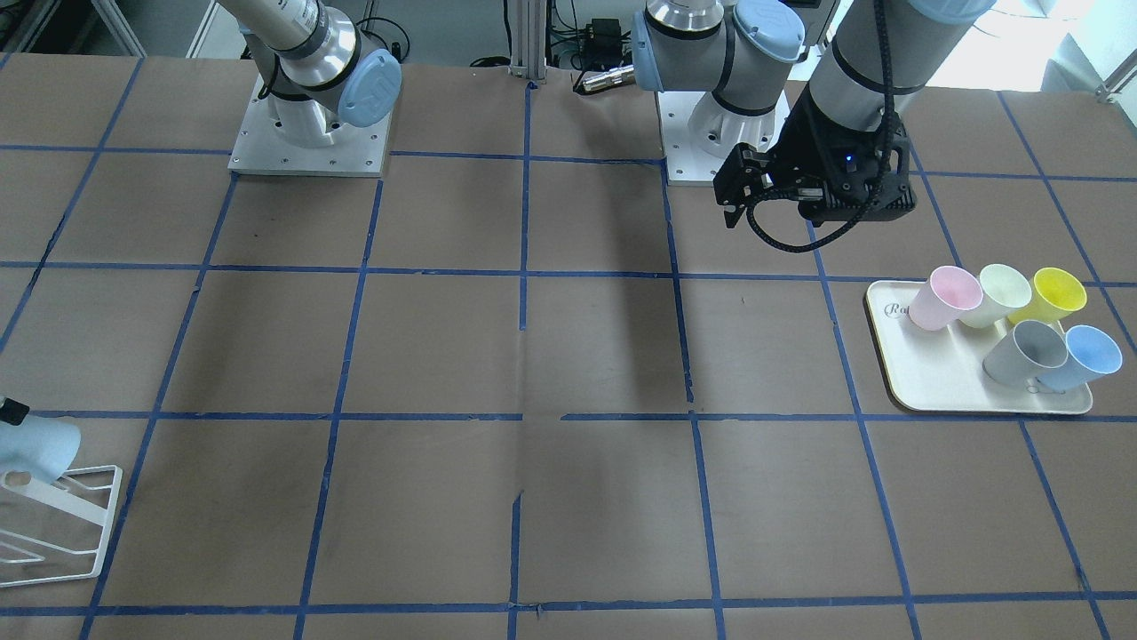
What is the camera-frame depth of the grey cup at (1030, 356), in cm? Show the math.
Actual size ≈ 9.8 cm
Opposite edges: (1006, 383), (1053, 328)
Size in the image = sqrt((1053 - 1006)^2 + (383 - 328)^2) = 72 px
Focal length ≈ 620 px
Distance = focal length * actual size / size in the image = 620 * 9.8 / 72 = 84.4 cm
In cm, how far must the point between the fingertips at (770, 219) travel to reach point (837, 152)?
16.4
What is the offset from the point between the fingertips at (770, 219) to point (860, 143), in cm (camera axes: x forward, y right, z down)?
-17.0, 1.3, -2.8
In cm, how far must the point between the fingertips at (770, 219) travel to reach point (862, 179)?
17.7
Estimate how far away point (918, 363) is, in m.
0.917
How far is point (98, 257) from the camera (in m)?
0.948
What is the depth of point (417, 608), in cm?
73.0
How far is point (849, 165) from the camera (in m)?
0.476
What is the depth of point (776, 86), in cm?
98.8
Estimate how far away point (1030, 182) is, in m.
1.122
